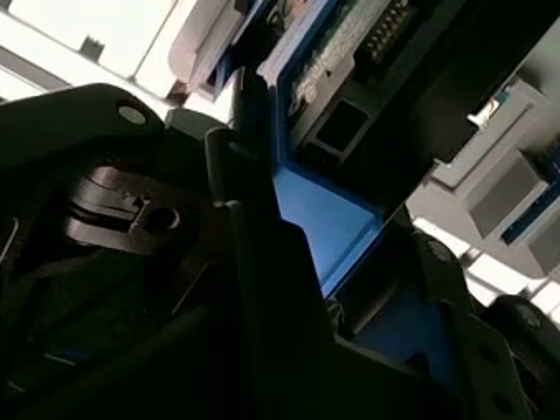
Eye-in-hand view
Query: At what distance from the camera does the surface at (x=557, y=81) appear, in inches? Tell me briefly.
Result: Approximately 10.4 inches.
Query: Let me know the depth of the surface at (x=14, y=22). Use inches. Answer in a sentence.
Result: It's 10.0 inches away.
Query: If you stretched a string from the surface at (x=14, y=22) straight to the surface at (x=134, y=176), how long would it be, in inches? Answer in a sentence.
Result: That's roughly 7.1 inches.
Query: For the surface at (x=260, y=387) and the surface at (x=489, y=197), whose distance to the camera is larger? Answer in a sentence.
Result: I'd go with the surface at (x=489, y=197).
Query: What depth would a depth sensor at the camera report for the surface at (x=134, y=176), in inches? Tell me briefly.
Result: 4.2 inches or so.
